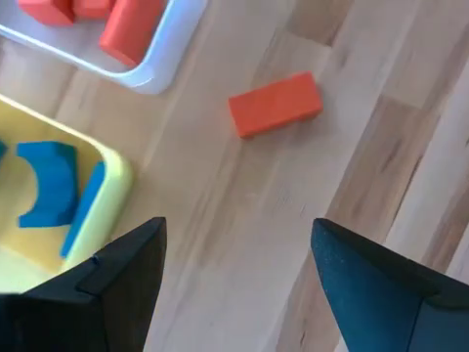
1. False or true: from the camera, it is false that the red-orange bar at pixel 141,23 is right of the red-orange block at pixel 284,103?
True.
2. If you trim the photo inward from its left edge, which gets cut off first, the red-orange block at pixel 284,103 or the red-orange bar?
The red-orange bar.
